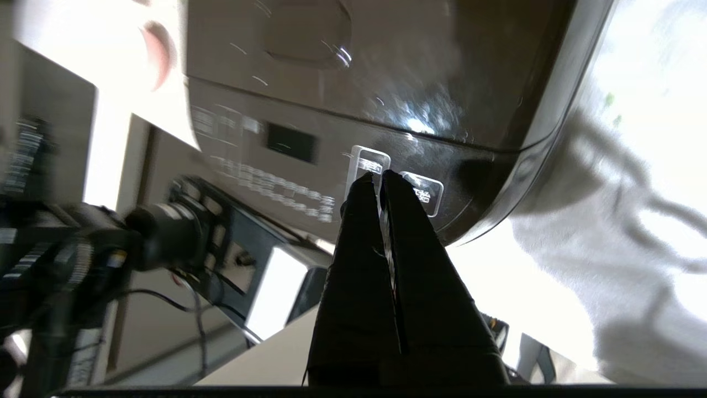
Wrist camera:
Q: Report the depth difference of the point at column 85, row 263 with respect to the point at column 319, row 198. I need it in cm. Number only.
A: 16.2
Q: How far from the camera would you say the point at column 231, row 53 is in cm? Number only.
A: 23.3
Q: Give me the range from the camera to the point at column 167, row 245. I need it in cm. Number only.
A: 45.4
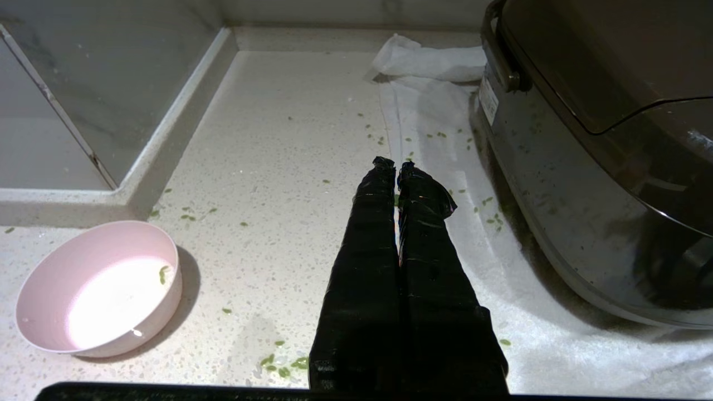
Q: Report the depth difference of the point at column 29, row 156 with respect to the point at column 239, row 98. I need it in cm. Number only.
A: -17.9
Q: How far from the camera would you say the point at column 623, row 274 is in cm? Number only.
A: 24.8
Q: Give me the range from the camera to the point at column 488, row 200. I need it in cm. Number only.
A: 37.7
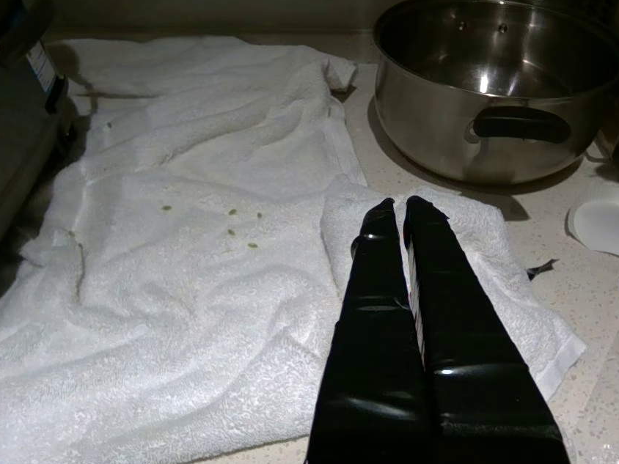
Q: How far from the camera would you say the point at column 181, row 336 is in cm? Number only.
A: 35.3
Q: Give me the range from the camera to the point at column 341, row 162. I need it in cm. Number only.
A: 49.9
